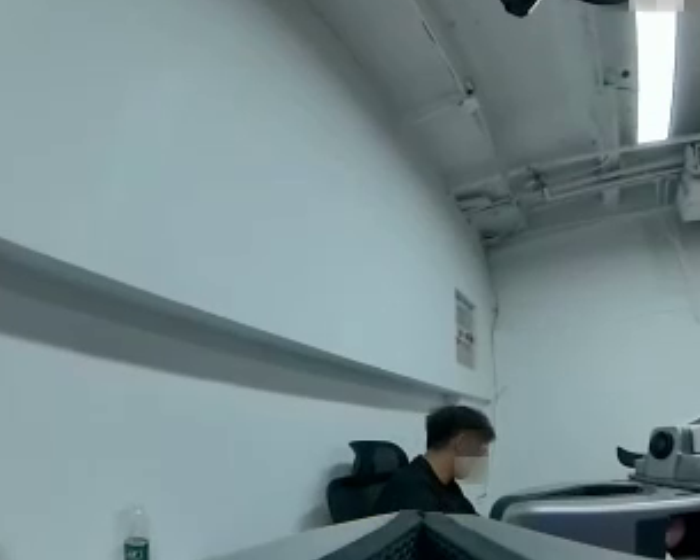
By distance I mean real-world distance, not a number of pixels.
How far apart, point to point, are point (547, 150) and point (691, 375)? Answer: 2.09 m or so.
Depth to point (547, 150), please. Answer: Around 2.42 m.
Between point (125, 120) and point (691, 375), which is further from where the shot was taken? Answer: Point (691, 375) lies farther out.
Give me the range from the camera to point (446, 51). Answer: Looks like 1.65 m.
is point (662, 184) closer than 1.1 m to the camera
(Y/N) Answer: N
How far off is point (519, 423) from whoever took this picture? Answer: 2.46 m or so.
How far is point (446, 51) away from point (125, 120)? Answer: I get 1.52 m.
